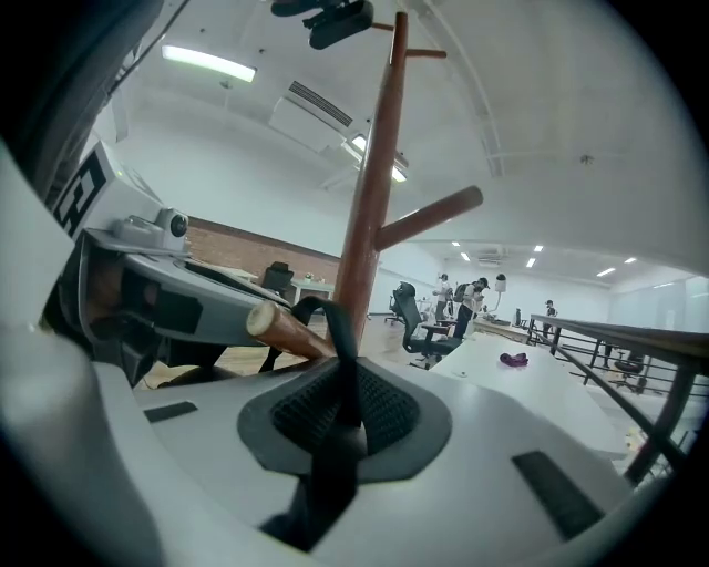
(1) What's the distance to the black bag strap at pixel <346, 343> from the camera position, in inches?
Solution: 4.1 inches
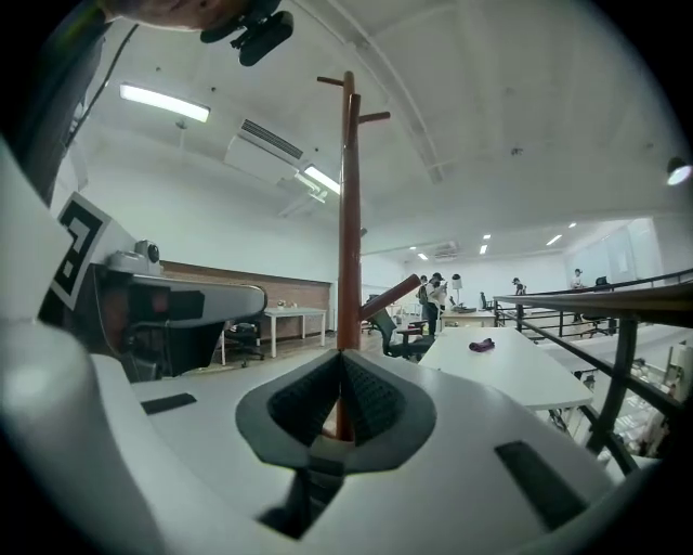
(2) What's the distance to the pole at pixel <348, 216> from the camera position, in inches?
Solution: 9.0 inches
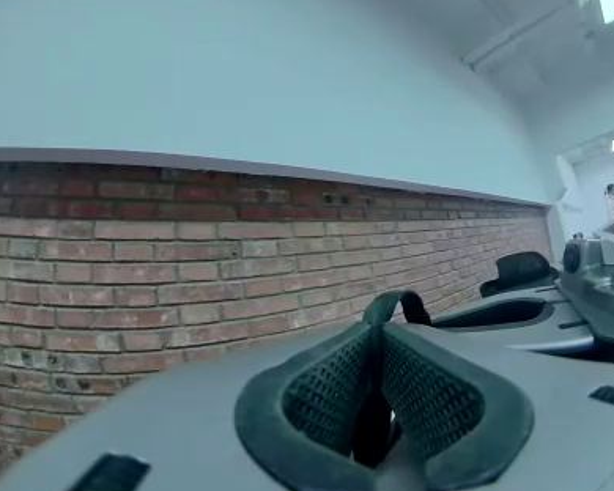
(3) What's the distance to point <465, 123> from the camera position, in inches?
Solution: 46.7 inches
